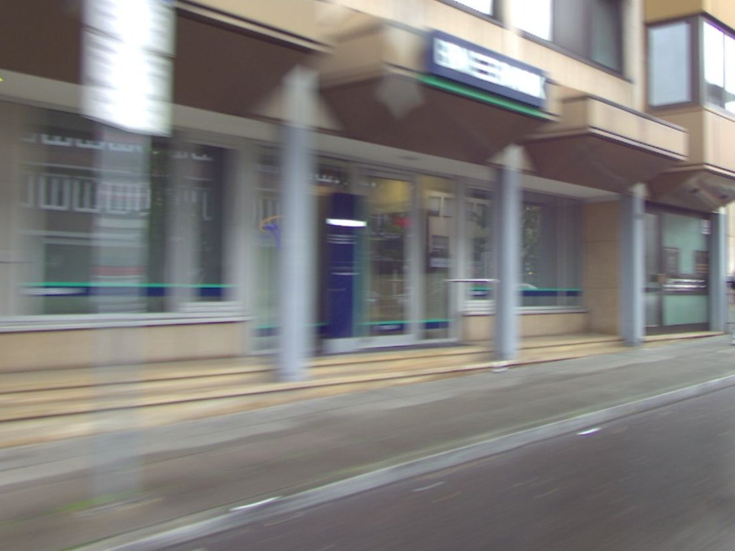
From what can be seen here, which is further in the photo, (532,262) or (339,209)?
(532,262)

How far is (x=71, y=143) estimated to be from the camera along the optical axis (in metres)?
6.78

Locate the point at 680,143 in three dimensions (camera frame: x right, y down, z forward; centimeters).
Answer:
(497, -201, 1029)

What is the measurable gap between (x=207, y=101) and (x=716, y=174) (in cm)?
970

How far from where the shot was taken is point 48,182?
6.61 meters

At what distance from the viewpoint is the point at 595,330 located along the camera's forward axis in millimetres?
11990

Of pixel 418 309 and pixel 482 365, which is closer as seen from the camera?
pixel 482 365

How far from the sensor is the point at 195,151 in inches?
302

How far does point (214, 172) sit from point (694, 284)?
10064mm

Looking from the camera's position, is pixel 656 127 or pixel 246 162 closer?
pixel 246 162

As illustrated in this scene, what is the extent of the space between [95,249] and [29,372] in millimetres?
1439

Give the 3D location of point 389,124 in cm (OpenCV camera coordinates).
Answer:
(24, -163, 733)

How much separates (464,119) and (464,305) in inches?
126

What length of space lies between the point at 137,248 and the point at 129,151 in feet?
3.33

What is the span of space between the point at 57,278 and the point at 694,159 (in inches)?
394

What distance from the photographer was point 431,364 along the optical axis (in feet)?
26.9

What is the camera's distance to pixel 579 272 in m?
12.2

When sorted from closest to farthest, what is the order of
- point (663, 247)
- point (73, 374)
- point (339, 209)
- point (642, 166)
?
point (73, 374) < point (339, 209) < point (642, 166) < point (663, 247)

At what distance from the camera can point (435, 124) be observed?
7.54m

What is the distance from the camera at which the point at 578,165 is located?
9.66 m

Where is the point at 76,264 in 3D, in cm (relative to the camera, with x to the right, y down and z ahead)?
(-298, -10, 678)

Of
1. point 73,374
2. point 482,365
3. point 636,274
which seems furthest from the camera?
point 636,274

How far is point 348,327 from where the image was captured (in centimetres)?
822
